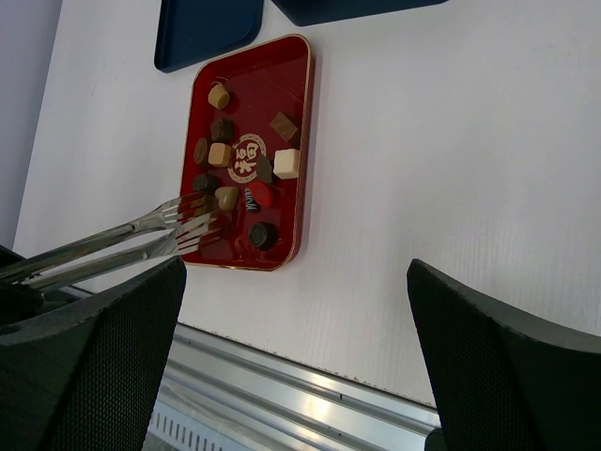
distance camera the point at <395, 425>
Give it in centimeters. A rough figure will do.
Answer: 28
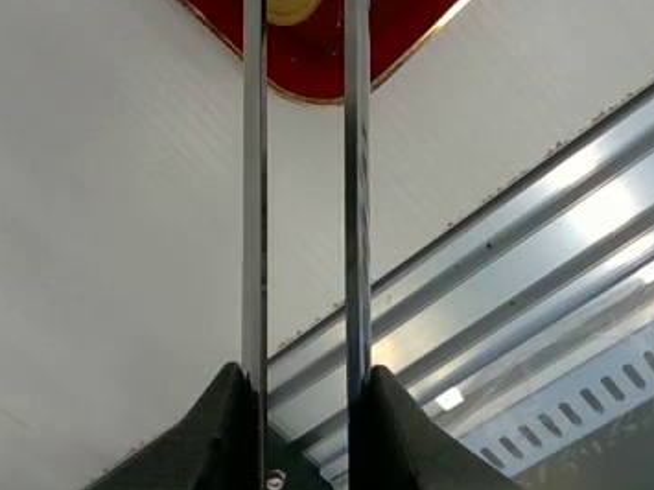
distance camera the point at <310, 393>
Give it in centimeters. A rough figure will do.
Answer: 34
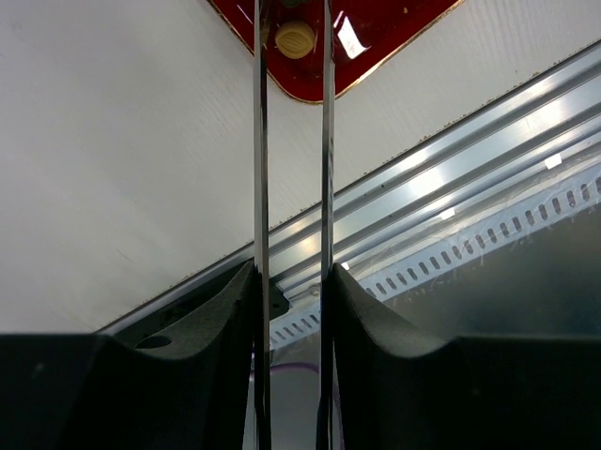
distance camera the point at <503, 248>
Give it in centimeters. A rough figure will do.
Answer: 33
